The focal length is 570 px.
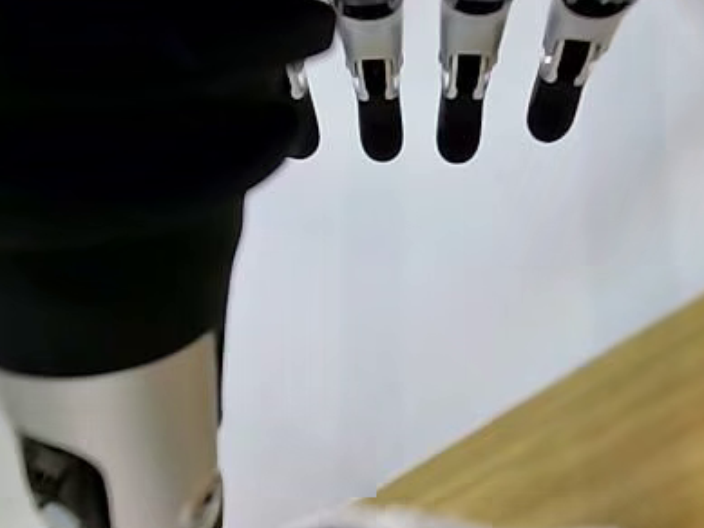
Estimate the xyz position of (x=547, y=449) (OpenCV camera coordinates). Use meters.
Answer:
(0.077, 0.073, 0.223)

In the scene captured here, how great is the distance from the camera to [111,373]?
0.063 meters

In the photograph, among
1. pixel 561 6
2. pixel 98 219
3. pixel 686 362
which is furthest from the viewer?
pixel 686 362

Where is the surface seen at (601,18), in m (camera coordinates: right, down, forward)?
(0.049, -0.048, 0.112)

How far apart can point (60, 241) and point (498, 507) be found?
0.222 m

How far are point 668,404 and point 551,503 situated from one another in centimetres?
5.8

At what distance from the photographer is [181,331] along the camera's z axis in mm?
65

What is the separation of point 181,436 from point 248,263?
1.126 feet

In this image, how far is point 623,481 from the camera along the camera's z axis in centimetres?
20.8

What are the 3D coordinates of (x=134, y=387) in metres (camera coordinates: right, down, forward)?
(-0.025, 0.014, 0.065)

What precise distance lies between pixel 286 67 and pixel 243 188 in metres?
0.015

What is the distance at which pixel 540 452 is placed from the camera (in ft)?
0.737

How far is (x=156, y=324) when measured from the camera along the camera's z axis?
0.062 meters

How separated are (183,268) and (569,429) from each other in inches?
7.85

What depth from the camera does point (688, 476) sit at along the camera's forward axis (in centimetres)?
19.7

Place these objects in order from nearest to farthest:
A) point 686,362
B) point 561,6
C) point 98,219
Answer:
point 98,219 → point 561,6 → point 686,362

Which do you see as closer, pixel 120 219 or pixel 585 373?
pixel 120 219

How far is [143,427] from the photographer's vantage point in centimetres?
6.9

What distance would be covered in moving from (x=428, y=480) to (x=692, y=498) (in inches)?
3.94

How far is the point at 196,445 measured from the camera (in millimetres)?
76

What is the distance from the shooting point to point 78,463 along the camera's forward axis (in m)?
0.067

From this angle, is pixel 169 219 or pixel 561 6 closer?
pixel 169 219

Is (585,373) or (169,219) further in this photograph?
(585,373)
